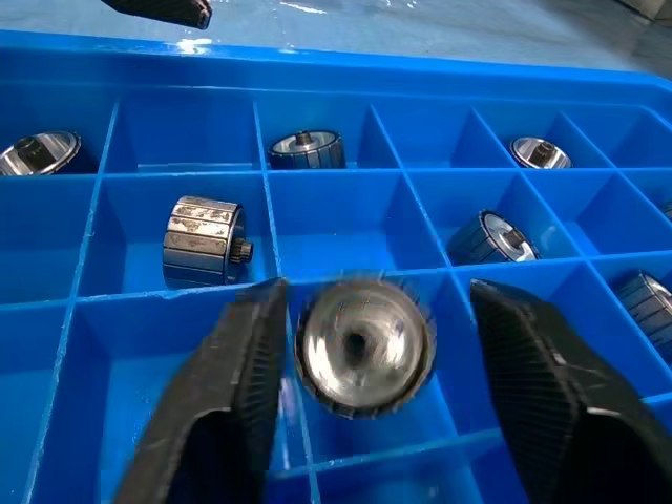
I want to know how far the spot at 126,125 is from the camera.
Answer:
161 mm
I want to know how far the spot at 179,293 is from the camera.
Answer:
111 mm
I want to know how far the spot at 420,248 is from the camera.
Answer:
151 mm
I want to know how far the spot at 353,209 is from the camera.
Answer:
167 mm
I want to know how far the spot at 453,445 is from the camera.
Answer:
101 mm
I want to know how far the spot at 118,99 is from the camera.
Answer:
154 mm
